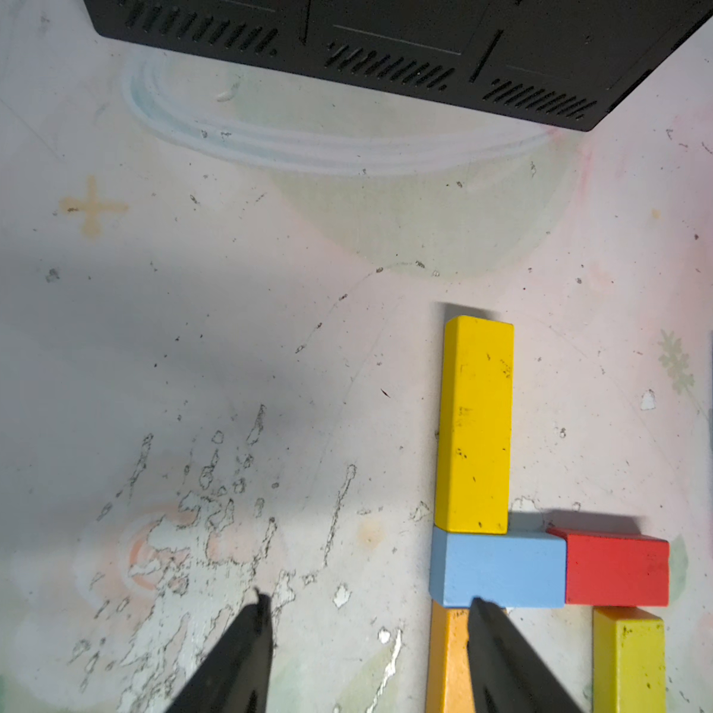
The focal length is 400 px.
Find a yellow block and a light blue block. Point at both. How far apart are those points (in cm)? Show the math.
Yellow block: pixel (473, 456), depth ≈ 17.7 cm
Light blue block: pixel (509, 570), depth ≈ 17.5 cm
Gap in the image plane ≈ 4.9 cm
Depth gap = 17.7 − 17.5 = 0.2 cm
Straight-line distance = √(gap in the image plane² + depth gap²) = √(4.9² + 0.2²) = 4.9 cm
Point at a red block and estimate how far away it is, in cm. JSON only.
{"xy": [616, 565], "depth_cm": 18.9}
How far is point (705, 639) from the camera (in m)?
0.216
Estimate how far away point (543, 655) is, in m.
0.191
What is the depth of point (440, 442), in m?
0.184
